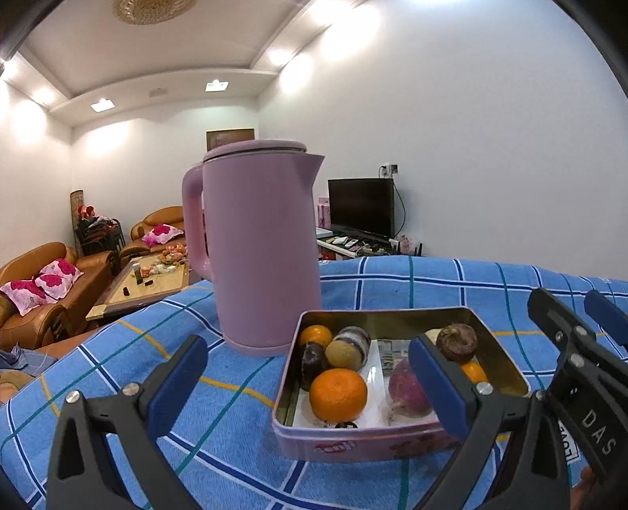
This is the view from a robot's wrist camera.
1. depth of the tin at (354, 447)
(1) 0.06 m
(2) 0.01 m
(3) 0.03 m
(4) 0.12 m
4
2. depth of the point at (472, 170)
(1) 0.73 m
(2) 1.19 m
2
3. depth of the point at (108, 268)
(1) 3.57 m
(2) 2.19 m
2
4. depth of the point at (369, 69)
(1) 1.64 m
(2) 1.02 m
1
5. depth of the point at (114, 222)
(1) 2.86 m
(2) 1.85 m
1
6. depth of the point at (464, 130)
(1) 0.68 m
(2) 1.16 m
2
